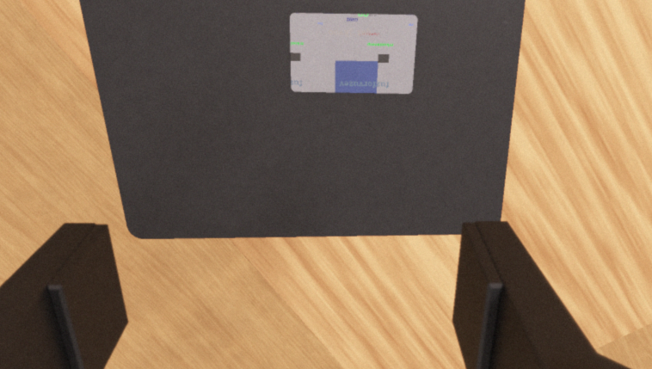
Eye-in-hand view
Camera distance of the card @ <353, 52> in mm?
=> Somewhere near 380 millimeters.
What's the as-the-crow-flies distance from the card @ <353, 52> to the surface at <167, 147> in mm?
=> roughly 156 millimeters
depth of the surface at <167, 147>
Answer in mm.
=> 416 millimeters, roughly.
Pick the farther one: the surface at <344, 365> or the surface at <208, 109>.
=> Probably the surface at <344, 365>.
